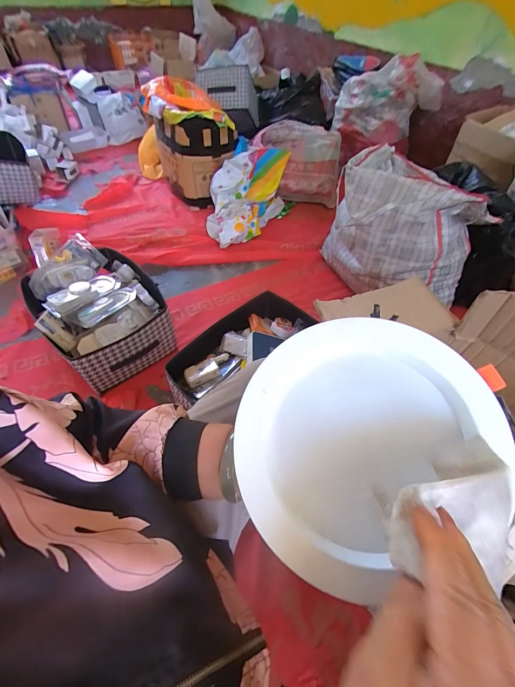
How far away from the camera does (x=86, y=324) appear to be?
0.875 m

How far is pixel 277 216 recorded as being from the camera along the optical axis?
1581 millimetres

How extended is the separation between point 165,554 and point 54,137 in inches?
112.31

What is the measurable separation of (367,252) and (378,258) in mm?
39

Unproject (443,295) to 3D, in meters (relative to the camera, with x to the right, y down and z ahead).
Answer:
(0.640, -0.167, 1.069)

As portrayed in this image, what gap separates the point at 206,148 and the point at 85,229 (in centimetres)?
71.6

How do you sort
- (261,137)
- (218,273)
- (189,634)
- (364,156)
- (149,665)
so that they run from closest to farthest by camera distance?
(149,665) → (189,634) → (364,156) → (218,273) → (261,137)

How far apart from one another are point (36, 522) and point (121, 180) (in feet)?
6.674

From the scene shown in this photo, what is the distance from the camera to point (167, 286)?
1.280m

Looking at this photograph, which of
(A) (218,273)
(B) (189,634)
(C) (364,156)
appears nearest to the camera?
(B) (189,634)

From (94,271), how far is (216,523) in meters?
0.977

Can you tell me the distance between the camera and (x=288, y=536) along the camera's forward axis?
203 millimetres

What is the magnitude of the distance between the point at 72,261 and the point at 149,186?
107.7 cm

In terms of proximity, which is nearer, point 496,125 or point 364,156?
point 364,156

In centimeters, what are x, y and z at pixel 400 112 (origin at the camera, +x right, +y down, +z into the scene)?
(74.1, -119.7, 160.6)

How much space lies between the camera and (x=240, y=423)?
228 mm

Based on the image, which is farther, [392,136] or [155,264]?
[392,136]

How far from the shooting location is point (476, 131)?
135.8cm

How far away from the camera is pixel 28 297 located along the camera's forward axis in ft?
3.164

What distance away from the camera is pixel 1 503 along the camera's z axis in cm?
17.0

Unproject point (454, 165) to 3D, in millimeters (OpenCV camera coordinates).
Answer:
(836, -754, 1315)

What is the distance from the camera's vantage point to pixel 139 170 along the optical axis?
6.505 ft
